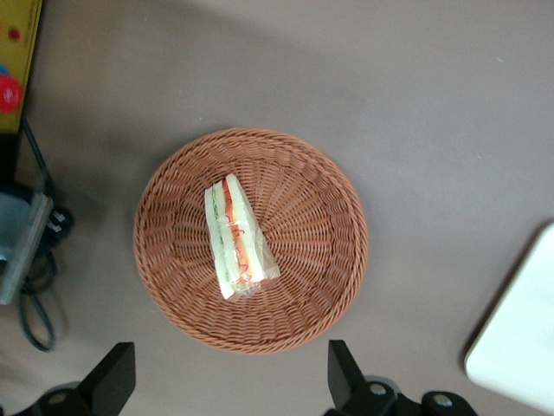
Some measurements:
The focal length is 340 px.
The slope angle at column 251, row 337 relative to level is 56°.
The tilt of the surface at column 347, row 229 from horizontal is 64°.
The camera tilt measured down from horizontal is 79°.
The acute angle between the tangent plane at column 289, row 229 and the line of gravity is 86°.
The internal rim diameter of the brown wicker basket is 27.3 cm.
